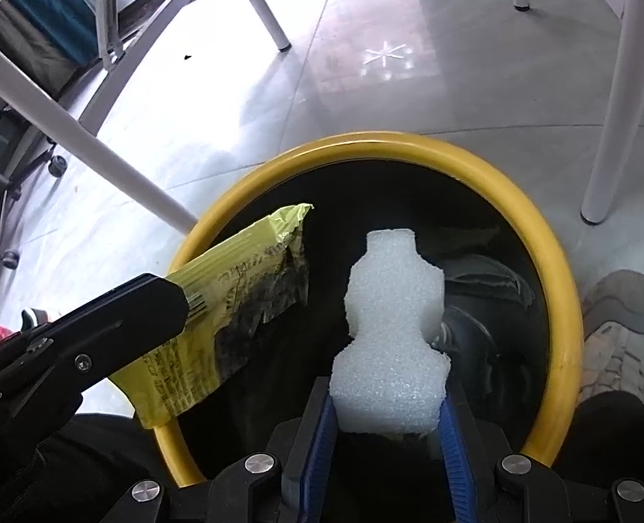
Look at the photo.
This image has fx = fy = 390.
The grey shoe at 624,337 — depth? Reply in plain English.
From the lens, the grey shoe at 624,337 is about 24.8 cm away.
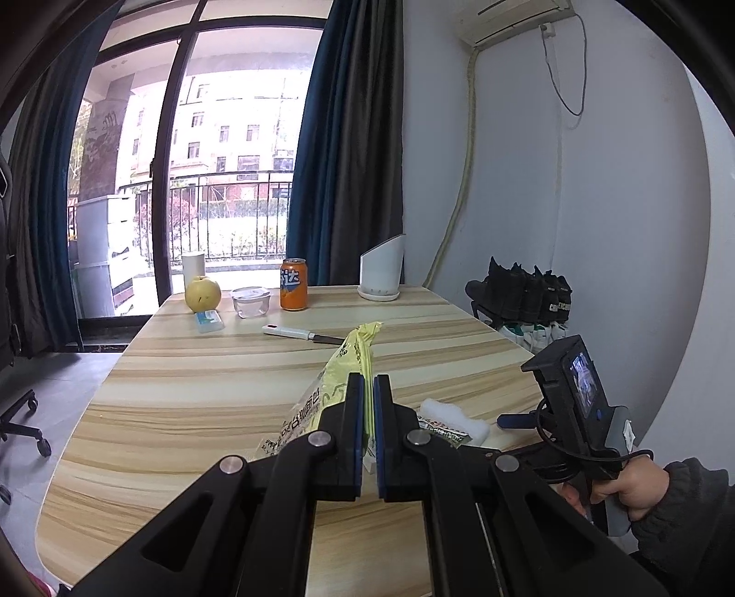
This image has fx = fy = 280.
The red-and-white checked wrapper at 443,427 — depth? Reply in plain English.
From the lens, the red-and-white checked wrapper at 443,427 is about 27.9 cm away.
